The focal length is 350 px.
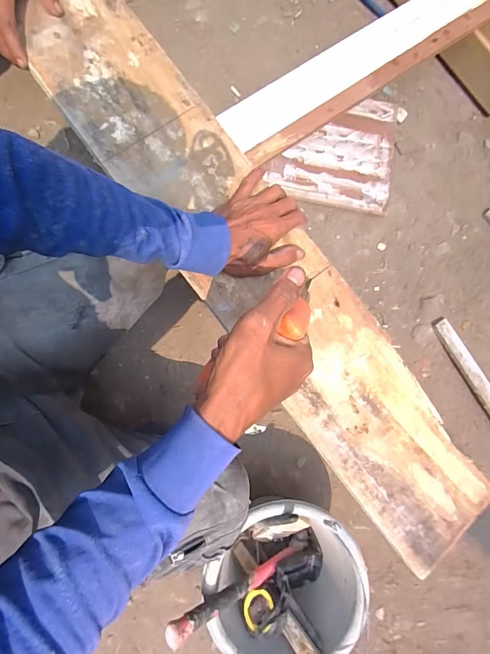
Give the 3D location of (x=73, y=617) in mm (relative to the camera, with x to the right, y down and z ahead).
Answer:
(-109, 181, 227)

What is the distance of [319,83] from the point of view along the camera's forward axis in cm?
68.2

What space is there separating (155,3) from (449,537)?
3.779ft

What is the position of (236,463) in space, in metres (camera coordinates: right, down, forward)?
(-0.017, 0.207, 0.556)

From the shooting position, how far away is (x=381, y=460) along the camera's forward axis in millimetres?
478

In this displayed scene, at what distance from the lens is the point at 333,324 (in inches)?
19.14

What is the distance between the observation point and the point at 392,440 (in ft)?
1.582

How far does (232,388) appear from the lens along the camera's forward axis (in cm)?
26.1

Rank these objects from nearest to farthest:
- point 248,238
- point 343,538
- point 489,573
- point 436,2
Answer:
point 248,238
point 343,538
point 436,2
point 489,573

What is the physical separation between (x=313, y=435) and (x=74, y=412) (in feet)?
1.069

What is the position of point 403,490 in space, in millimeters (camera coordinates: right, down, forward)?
(201, 206, 476)

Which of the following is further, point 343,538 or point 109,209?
point 343,538

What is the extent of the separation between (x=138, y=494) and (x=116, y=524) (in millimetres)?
24

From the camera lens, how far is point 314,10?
2.596 ft

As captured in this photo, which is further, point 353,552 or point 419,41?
point 419,41

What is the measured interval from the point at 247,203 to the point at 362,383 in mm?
284

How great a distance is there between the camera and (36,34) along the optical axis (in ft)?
1.464

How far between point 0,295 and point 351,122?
0.790m

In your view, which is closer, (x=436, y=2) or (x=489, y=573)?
(x=436, y=2)

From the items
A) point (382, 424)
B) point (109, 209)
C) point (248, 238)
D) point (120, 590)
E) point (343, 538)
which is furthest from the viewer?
point (343, 538)

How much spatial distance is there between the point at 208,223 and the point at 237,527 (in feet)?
1.353

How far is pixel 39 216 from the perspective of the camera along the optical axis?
0.273 m

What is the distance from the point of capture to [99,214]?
0.311m
